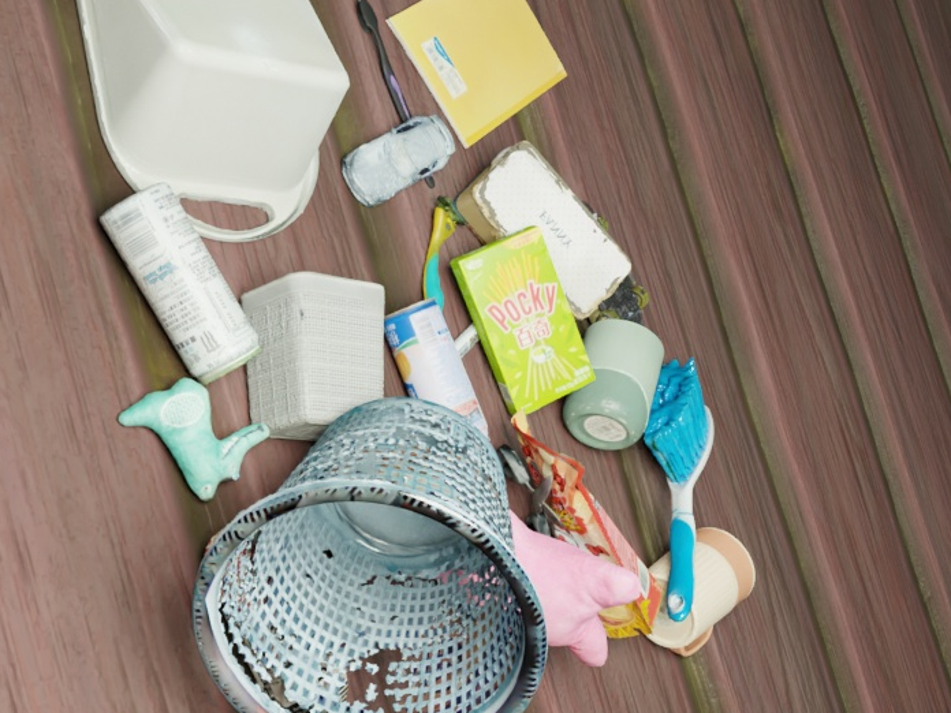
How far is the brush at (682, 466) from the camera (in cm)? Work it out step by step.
Edges: (679, 361), (677, 622)
Real size across the line of sight ~ 25.6 cm
Apparent size = sqrt((679 - 677)**2 + (622 - 361)**2) = 261 px
Focal length ~ 1250 px
Depth = focal length * real size / apparent size = 1250 * 25.6 / 261 = 122.6 cm
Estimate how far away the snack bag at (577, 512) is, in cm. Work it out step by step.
Edges: (524, 413), (640, 636)
Real size across the line of sight ~ 22.2 cm
Apparent size = sqrt((640 - 524)**2 + (636 - 413)**2) = 251 px
Depth = focal length * real size / apparent size = 1250 * 22.2 / 251 = 110.6 cm
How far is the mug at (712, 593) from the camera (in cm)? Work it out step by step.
Edges: (737, 539), (648, 639)
Real size across the line of sight ~ 13.2 cm
Apparent size = sqrt((737 - 648)**2 + (639 - 539)**2) = 134 px
Depth = focal length * real size / apparent size = 1250 * 13.2 / 134 = 123.1 cm
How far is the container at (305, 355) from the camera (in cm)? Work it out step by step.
Edges: (309, 271), (309, 440)
Real size across the line of sight ~ 13.3 cm
Apparent size = 440 - 271 = 169 px
Depth = focal length * real size / apparent size = 1250 * 13.3 / 169 = 98.4 cm
